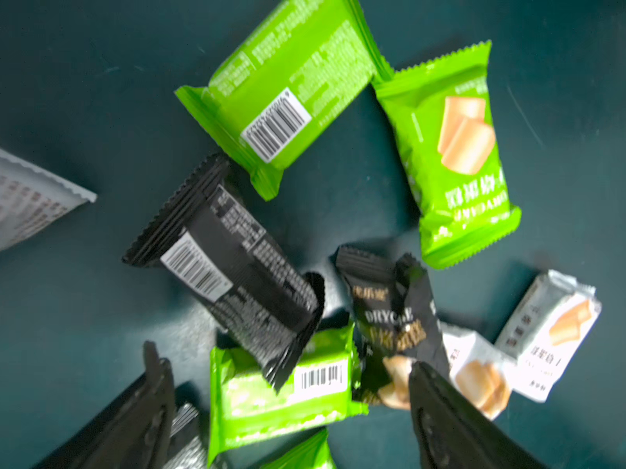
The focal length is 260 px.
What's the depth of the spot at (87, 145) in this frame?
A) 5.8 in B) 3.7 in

B

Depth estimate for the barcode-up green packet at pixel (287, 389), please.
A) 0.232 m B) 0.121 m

B

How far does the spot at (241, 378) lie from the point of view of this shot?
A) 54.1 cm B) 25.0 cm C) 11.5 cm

C

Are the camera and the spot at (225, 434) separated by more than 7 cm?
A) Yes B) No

A

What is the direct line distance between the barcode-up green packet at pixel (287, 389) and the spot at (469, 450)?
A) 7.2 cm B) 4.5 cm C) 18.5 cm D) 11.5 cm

A

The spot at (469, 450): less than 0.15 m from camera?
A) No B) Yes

B

